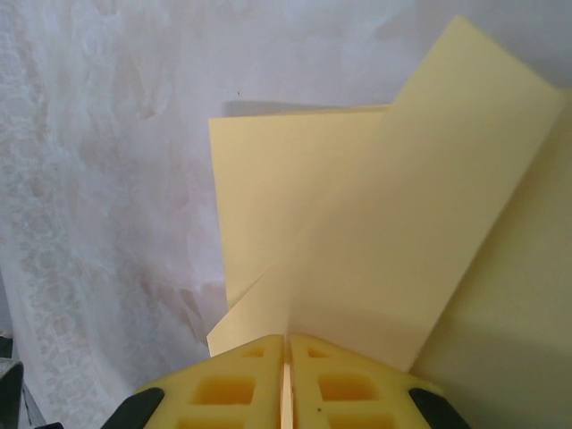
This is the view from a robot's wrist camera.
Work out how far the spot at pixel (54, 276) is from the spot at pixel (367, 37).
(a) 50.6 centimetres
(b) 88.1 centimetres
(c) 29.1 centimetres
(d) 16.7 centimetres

(c)

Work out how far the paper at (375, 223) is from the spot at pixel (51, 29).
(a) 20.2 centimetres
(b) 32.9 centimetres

(a)

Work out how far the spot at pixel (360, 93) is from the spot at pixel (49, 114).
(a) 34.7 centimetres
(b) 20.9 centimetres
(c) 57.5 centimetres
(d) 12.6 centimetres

(b)

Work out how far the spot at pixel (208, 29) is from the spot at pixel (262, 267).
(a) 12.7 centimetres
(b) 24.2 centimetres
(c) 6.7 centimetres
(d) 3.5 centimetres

(c)

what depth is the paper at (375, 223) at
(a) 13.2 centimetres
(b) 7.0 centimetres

(b)

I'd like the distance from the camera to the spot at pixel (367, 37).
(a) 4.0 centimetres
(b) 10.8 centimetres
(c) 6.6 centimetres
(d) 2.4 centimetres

(c)

